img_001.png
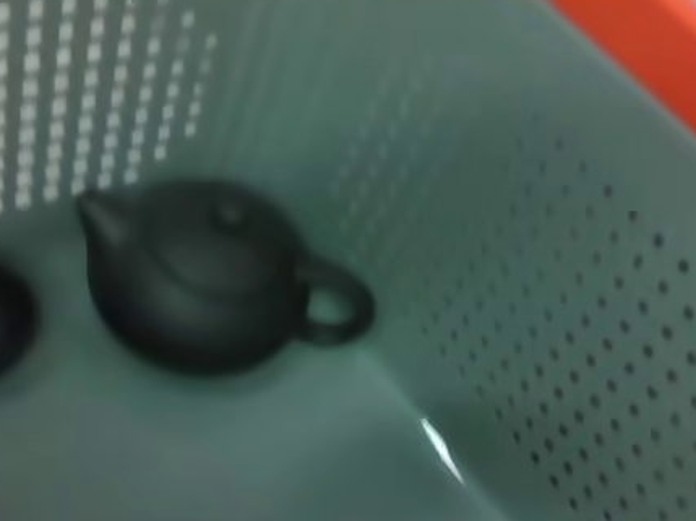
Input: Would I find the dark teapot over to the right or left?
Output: left
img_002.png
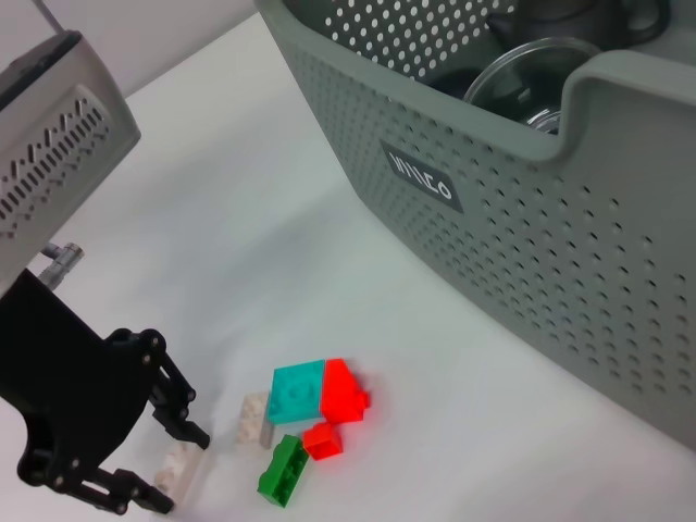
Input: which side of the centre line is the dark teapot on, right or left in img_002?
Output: right
